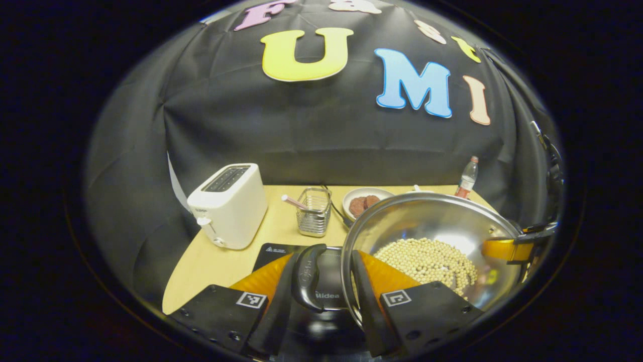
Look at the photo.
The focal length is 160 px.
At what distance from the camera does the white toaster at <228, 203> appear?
Approximately 30.6 cm.
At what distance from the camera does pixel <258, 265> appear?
Approximately 27.0 cm.
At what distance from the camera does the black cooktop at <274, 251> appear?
Approximately 31.2 cm.
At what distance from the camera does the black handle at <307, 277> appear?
Approximately 10.2 cm.
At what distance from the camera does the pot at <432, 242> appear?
Approximately 20.1 cm.
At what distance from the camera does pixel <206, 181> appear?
Approximately 35.7 cm.
